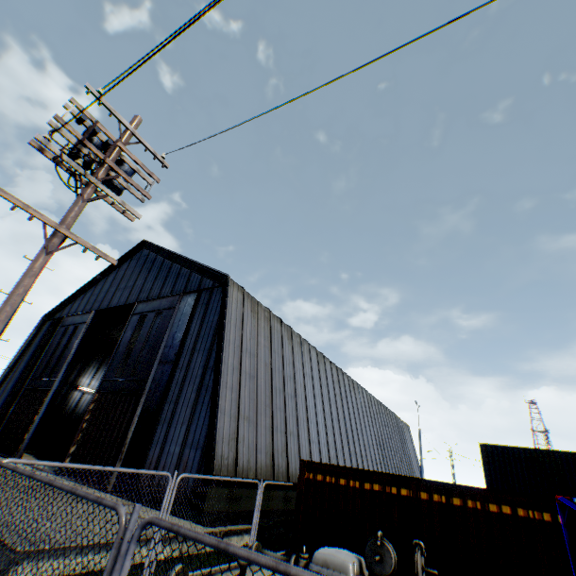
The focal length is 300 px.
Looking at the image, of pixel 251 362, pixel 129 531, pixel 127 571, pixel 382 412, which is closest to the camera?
pixel 127 571

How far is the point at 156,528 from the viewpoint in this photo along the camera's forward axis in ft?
22.0

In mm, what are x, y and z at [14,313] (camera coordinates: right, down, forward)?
(-4724, 460, 5223)

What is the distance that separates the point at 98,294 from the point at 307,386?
19161mm

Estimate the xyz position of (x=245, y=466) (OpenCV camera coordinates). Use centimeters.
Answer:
(-186, 780, 1312)

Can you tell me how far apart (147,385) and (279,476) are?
8318 millimetres

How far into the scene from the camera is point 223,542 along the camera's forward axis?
225cm

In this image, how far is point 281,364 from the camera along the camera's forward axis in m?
19.2

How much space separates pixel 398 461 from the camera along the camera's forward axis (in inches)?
1444

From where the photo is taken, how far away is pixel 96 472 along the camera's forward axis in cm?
1487

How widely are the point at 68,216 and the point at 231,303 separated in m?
10.8

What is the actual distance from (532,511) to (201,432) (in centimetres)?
1142

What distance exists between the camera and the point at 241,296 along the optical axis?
1766 cm

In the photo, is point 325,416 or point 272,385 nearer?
point 272,385

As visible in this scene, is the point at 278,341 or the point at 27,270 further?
the point at 278,341

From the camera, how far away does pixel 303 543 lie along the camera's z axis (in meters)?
10.3

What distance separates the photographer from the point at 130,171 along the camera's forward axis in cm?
777

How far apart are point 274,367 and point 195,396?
17.4 feet

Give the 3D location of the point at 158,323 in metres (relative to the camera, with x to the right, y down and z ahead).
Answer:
(-8.01, 2.23, 18.65)

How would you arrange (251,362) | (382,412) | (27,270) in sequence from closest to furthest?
(27,270), (251,362), (382,412)

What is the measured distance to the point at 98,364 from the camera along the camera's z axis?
3261 centimetres

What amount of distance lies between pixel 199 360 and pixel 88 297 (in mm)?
17277

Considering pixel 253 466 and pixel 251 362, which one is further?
pixel 251 362
